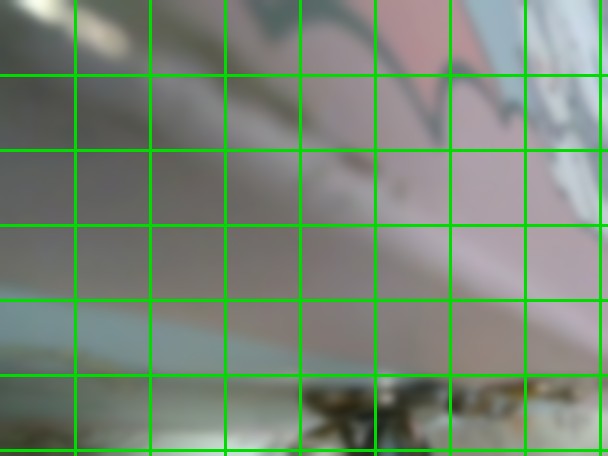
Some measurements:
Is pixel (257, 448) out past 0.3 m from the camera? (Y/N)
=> N.
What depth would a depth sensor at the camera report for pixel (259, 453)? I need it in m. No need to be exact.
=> Approximately 0.14 m.
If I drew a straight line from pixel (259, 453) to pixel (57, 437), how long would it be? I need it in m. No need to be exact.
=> Approximately 0.05 m.
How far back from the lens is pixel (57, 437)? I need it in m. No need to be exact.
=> Approximately 0.10 m.
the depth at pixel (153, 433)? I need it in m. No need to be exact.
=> Approximately 0.12 m.
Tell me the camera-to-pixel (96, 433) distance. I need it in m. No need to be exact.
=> Approximately 0.11 m.
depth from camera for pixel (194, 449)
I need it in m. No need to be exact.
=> Approximately 0.13 m.
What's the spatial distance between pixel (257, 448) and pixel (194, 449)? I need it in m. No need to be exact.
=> Approximately 0.02 m.
